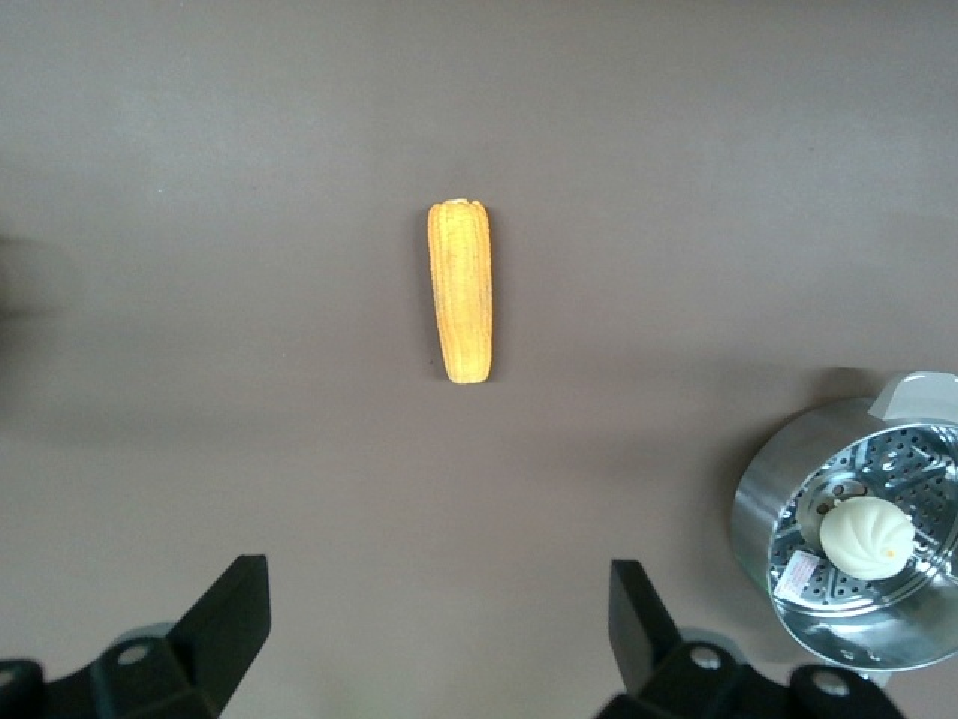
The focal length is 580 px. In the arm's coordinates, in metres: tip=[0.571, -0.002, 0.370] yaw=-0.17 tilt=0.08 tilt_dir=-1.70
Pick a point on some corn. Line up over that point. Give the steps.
Corn: pixel (460, 247)
Spot straight below the gripper: (464, 354)
Gap right in the image ≈ -0.001 m
Gap up in the image ≈ 0.088 m
Image right, in the arm's axes = (cos(yaw), sin(yaw)) = (cos(-0.17), sin(-0.17)) = (0.986, -0.169)
Image up, in the arm's axes = (-sin(yaw), cos(yaw)) = (0.169, 0.986)
Move = gap right × image right + gap up × image up = -0.001 × (0.986, -0.169) + 0.088 × (0.169, 0.986) = (0.014, 0.087) m
Goal = tip + move = (0.571, -0.002) + (0.014, 0.087) = (0.585, 0.085) m
Length of the move = √(0.014² + 0.087²) = 0.088 m
Lined up before moving (within 0.02 m)? 0.088 ≥ 0.02, so no
